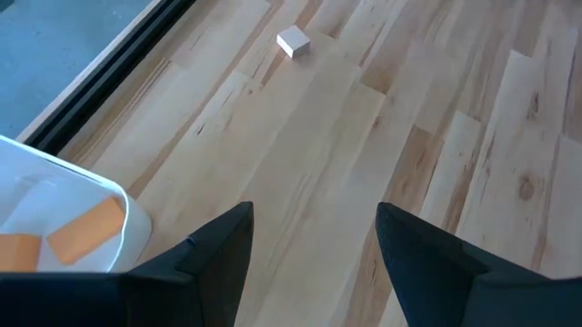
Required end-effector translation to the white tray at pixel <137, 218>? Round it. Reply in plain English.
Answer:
The gripper-frame move from the fingertips to the white tray at pixel <137, 218> is 6 inches left, 3 inches down and 5 inches forward.
